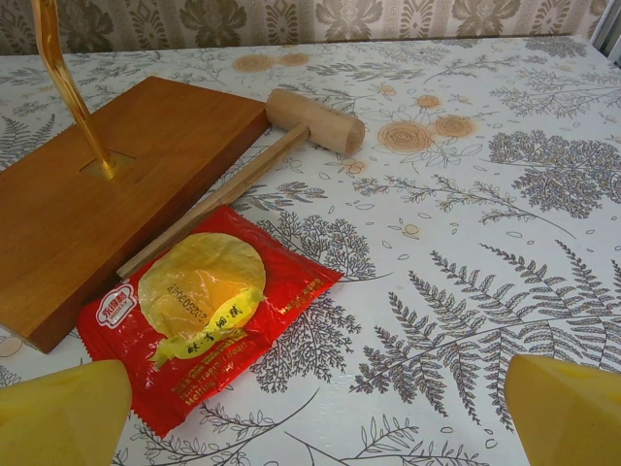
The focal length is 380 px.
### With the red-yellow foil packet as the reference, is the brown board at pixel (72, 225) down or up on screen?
Up.

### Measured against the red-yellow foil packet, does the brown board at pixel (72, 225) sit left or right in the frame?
Left.

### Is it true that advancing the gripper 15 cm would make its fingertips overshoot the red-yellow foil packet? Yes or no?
Yes.

